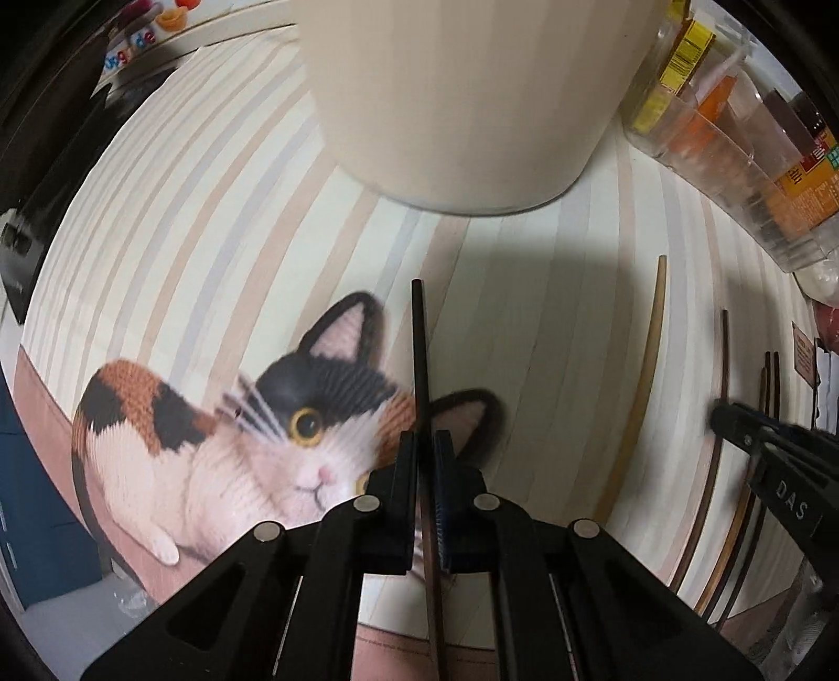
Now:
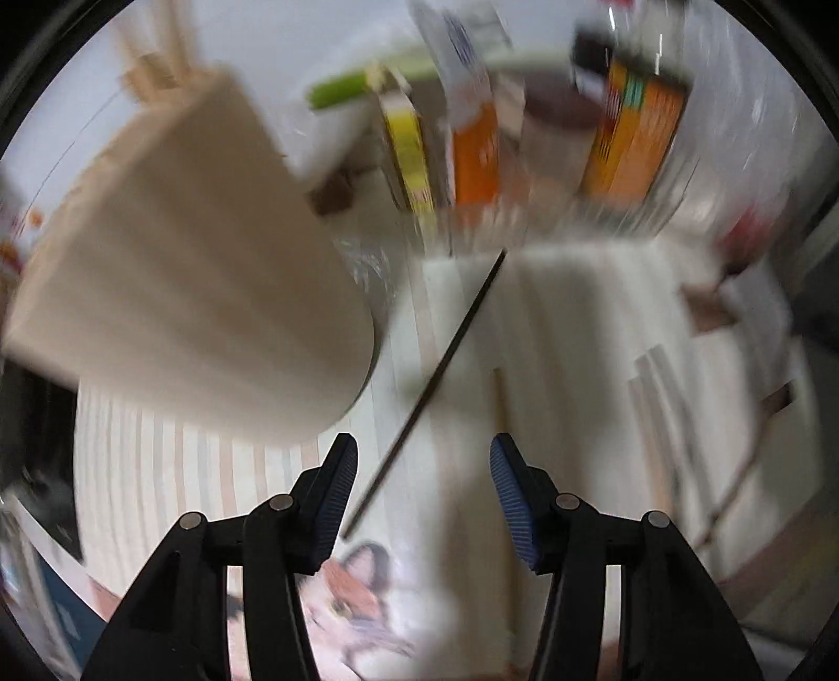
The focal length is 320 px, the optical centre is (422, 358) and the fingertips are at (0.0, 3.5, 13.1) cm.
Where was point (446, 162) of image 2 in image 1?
[704, 83]
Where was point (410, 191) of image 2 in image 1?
[660, 81]
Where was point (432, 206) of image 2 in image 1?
[669, 103]
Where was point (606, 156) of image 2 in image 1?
[796, 180]
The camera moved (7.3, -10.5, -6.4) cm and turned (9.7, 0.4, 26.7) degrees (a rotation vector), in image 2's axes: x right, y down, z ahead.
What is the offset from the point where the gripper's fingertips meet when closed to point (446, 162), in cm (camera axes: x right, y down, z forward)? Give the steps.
Same point in image 1: (704, 83)
Lens distortion: too large to triangulate
Estimated depth ~ 17.7 cm
Right of the camera ~ 1.5 cm
Down from the camera ~ -12.6 cm
From the fingertips = (right, down, depth) - fingertips = (1.5, -12.6, 17.7) - (0.0, 3.5, 13.1) = (1.5, -16.1, 4.6) cm
Between the fingers? no
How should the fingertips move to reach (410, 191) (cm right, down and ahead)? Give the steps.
Same point in image 1: (660, 81)
Lens distortion: too large to triangulate
Estimated depth ~ 19.1 cm
Right of the camera ~ -0.8 cm
Down from the camera ~ -11.0 cm
From the fingertips = (right, down, depth) - fingertips = (-0.8, -11.0, 19.1) - (0.0, 3.5, 13.1) = (-0.8, -14.5, 6.0) cm
Between the fingers? no
